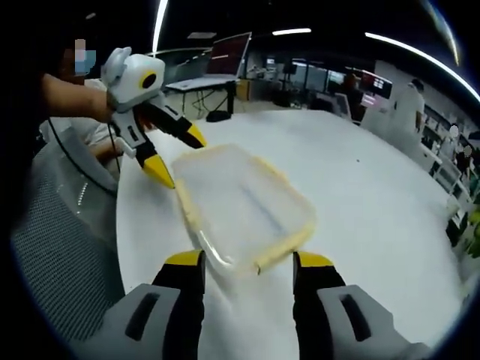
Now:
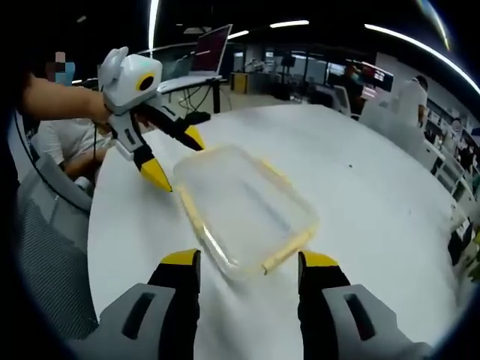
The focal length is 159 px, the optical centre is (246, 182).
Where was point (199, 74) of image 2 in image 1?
[217, 77]
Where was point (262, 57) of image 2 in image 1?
[264, 64]
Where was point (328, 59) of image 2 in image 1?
[329, 67]
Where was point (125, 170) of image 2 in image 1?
hidden
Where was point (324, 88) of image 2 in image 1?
[324, 96]
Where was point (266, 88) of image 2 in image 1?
[267, 95]
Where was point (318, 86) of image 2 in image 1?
[318, 93]
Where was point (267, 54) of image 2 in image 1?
[268, 61]
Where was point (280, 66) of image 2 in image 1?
[281, 73]
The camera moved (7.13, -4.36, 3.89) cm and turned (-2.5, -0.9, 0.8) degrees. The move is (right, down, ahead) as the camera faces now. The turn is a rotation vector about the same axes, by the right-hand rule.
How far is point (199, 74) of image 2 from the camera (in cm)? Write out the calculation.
Same point in image 1: (217, 77)
Lens distortion: too large to triangulate
Estimated depth: about 59.3 cm
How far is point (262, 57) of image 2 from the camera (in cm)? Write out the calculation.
Same point in image 1: (264, 64)
Lens distortion: too large to triangulate
Estimated depth: about 382.2 cm
